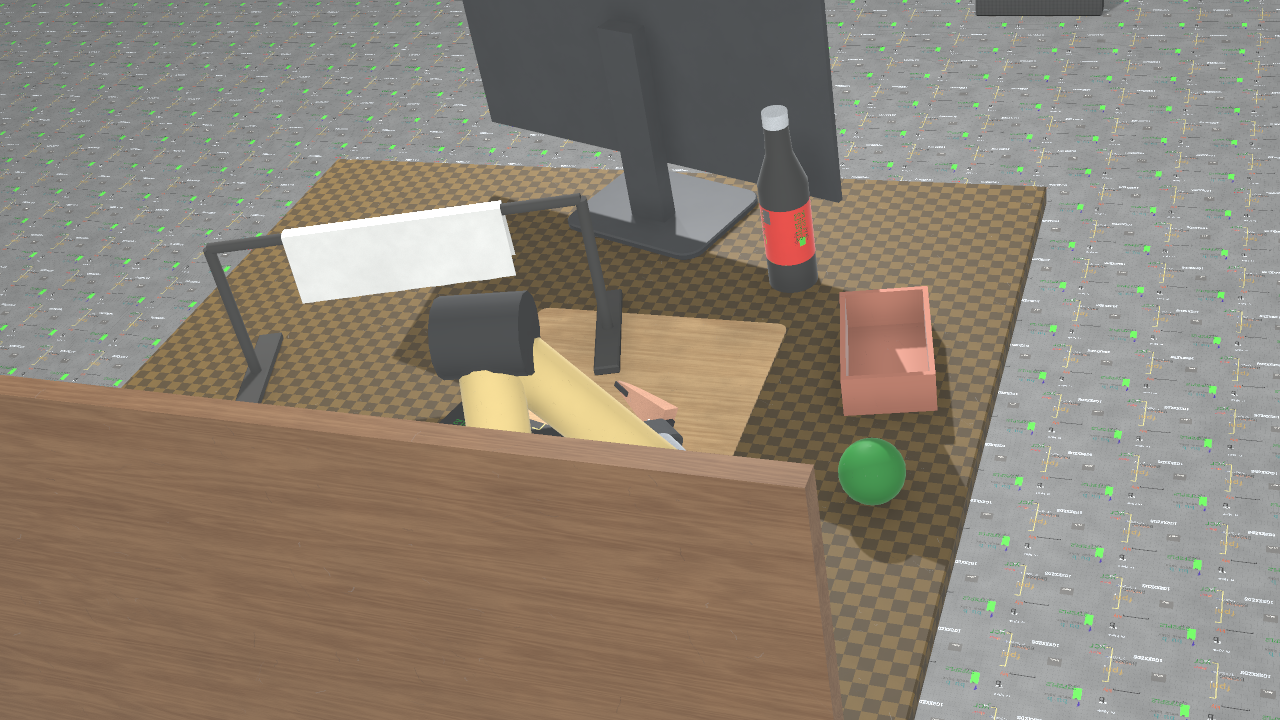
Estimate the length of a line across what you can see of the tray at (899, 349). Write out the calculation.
True span ≈ 10.2 cm
Edge pixels: (840, 353), (932, 348)
Span in the image = √((932 - 840)² + (353 - 348)²) = 92 px
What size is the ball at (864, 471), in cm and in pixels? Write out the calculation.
True span ≈ 6.5 cm
Edge pixels: (838, 471), (905, 471)
Span in the image = 905 - 838 = 67 px
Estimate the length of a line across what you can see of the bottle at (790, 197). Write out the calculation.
True span ≈ 5.9 cm
Edge pixels: (759, 201), (809, 195)
Span in the image = √((809 - 759)² + (201 - 195)²) = 50 px
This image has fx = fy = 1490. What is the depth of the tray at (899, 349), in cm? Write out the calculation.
Distance from the camera = focal length · true span / span in the image = 1490 · 10.2 / 92 = 165.2 cm
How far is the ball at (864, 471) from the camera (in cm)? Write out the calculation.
Distance from the camera = focal length · true span / span in the image = 1490 · 6.5 / 67 = 144.6 cm
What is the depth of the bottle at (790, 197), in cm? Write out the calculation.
Distance from the camera = focal length · true span / span in the image = 1490 · 5.9 / 50 = 175.8 cm
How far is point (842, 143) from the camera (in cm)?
377.2
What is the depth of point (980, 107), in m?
3.807
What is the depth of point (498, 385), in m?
1.178
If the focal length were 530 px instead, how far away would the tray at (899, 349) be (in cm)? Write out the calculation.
Distance from the camera = focal length · true span / span in the image = 530 · 10.2 / 92 = 58.8 cm
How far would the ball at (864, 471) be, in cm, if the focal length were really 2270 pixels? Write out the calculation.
Distance from the camera = focal length · true span / span in the image = 2270 · 6.5 / 67 = 220.2 cm
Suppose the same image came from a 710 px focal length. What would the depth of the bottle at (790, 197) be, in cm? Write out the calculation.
Distance from the camera = focal length · true span / span in the image = 710 · 5.9 / 50 = 83.8 cm
